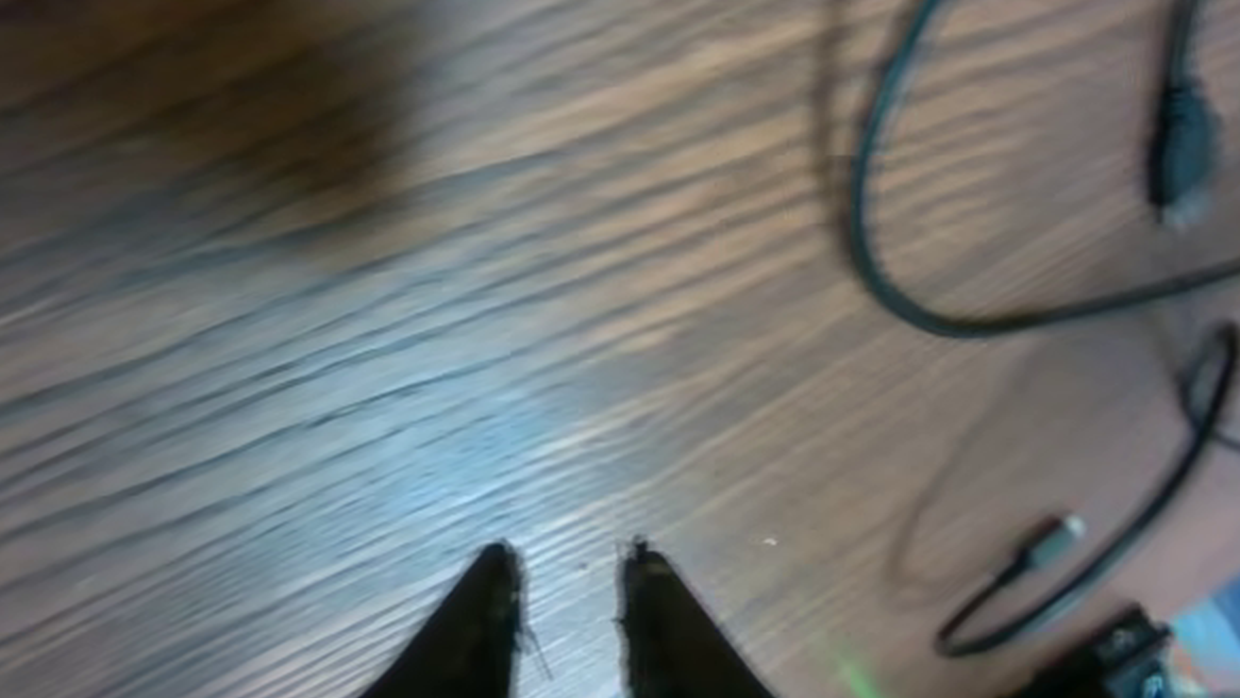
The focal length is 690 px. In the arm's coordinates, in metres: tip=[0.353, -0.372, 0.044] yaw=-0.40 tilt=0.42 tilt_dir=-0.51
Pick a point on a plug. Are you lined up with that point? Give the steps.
Plug: pixel (1181, 162)
Where the gripper would land: (474, 395)
Error right in the picture ~ 0.194 m
Error up in the picture ~ 0.029 m
Picture right, in the arm's axes = (cos(yaw), sin(yaw)) = (cos(-0.40), sin(-0.40)) = (0.921, -0.389)
Picture up, in the arm's axes = (-sin(yaw), cos(yaw)) = (0.389, 0.921)
Move = error right * picture right + error up * picture up = 0.194 * (0.921, -0.389) + 0.029 * (0.389, 0.921) = (0.190, -0.049) m
Goal = tip + move = (0.353, -0.372) + (0.190, -0.049) = (0.543, -0.421) m
Length of the move = sqrt(0.190**2 + (-0.049)**2) = 0.196 m
Lined up (within 0.02 m)? 0.196 >= 0.02, so no
